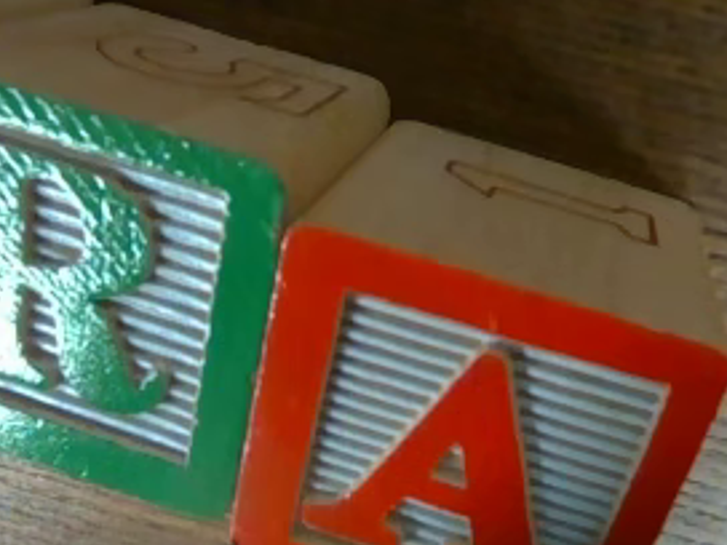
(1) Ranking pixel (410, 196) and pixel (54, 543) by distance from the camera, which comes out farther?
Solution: pixel (54, 543)
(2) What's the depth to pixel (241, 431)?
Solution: 6.3 centimetres
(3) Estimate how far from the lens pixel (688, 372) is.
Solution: 5.3 centimetres
